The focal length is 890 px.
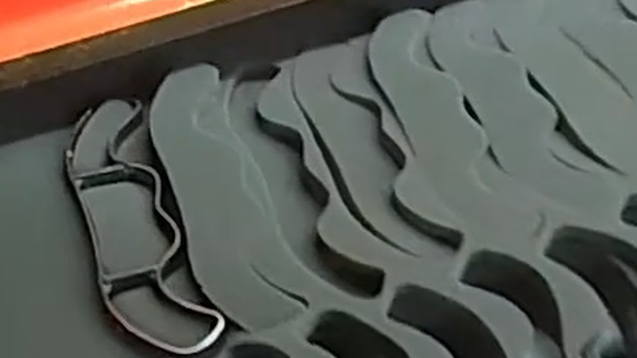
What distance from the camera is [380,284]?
523 millimetres

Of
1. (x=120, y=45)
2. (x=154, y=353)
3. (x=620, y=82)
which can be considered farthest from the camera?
(x=620, y=82)

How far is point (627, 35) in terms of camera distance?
25.46 inches

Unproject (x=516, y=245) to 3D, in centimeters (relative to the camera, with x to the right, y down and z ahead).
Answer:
(11.9, 4.0, 54.2)

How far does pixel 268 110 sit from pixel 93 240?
15.4 centimetres

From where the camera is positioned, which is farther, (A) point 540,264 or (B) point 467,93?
(B) point 467,93

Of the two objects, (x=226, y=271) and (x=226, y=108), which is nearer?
(x=226, y=271)

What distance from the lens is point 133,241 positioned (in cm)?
52.6

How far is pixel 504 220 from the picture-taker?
55.2cm

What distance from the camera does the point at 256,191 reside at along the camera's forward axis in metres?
0.552

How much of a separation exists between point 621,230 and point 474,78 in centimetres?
14.5

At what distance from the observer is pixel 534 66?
62.3cm

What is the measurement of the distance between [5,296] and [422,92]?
30.2cm

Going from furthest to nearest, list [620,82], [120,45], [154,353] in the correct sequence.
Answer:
[620,82]
[120,45]
[154,353]

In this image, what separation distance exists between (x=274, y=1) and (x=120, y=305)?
0.742 ft

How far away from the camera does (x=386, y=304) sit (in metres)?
0.516

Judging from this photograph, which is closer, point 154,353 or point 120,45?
point 154,353

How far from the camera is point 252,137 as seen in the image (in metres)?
0.593

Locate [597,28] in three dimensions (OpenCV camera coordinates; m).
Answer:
(0.199, -0.107, 0.648)

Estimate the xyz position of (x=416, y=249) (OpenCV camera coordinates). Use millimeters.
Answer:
(58, 43, 534)

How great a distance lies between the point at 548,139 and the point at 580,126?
0.025 m

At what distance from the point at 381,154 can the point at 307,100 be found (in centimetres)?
7.0

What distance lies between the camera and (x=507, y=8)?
2.171ft
